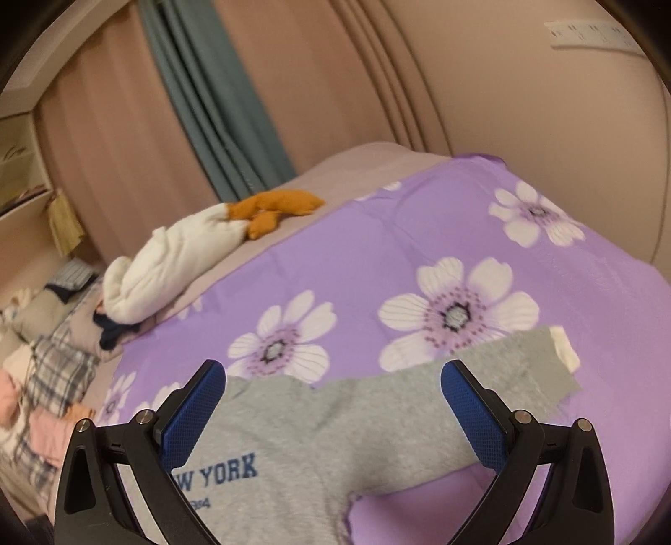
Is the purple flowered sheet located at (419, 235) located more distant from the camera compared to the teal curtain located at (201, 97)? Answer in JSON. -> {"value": false}
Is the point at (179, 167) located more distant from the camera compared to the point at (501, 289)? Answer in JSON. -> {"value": true}
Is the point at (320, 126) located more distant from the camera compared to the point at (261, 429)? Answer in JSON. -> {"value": true}
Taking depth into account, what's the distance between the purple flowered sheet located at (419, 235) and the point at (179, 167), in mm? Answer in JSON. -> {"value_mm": 1307}
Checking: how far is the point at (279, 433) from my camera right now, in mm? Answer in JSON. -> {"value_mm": 278}
